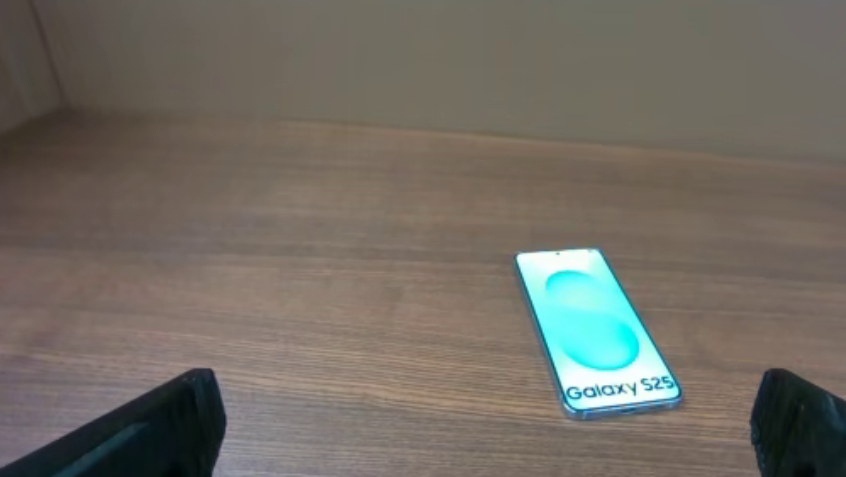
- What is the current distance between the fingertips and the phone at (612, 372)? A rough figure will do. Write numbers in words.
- Two hundred forty-five millimetres.
